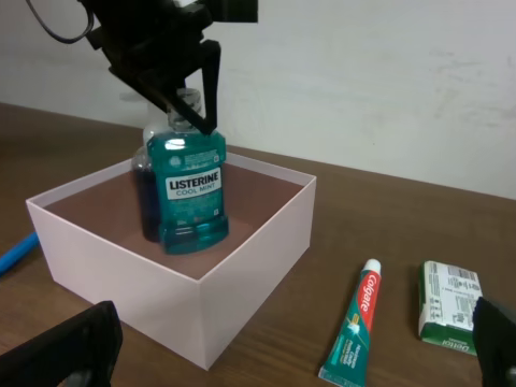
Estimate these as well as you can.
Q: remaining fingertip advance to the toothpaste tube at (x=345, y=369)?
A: 113 mm
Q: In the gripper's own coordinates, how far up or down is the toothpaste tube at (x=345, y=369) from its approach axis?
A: down by 161 mm
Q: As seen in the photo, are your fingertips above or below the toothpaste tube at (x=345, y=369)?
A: above
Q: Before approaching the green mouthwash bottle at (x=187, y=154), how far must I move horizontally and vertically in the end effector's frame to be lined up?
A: left by 98 mm; down by 35 mm
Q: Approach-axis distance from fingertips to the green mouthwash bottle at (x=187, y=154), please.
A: 248 mm
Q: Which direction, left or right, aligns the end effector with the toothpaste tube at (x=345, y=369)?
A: right
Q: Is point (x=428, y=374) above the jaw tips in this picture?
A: no
